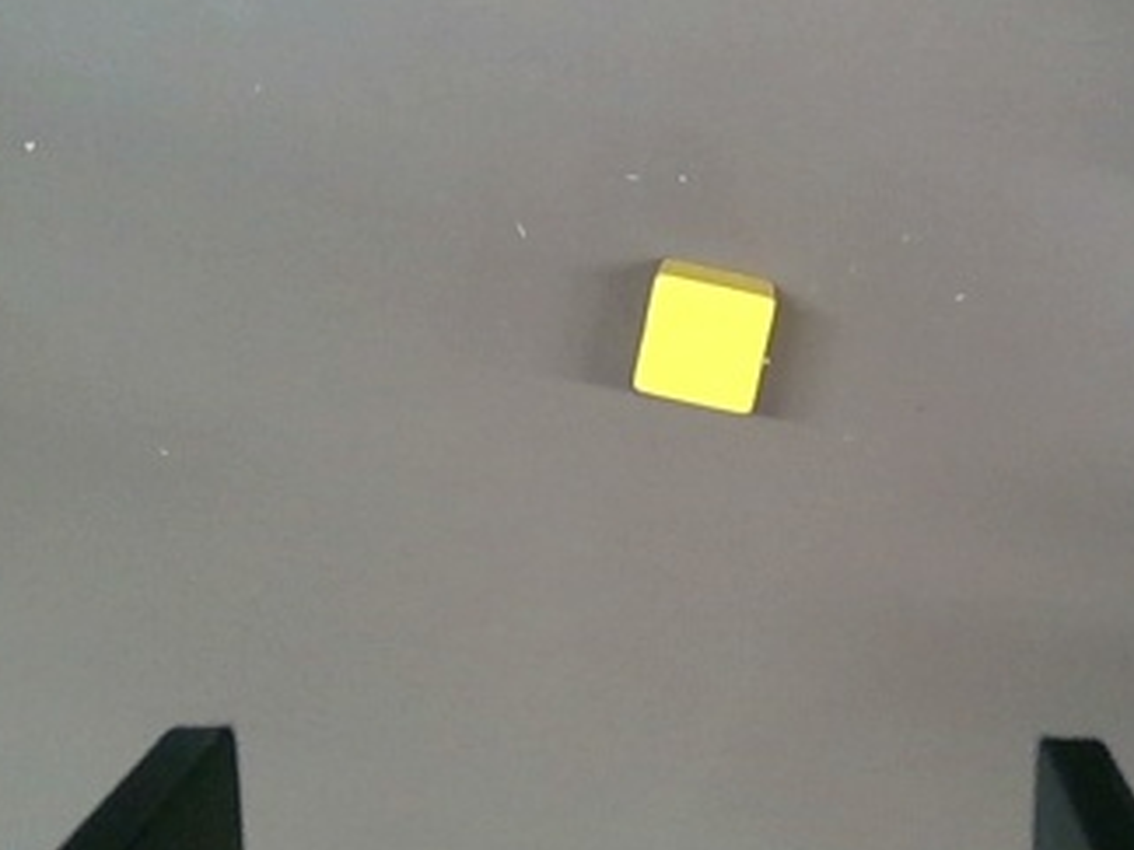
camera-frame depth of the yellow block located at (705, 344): 22.1 in
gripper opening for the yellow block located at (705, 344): 2.0 in
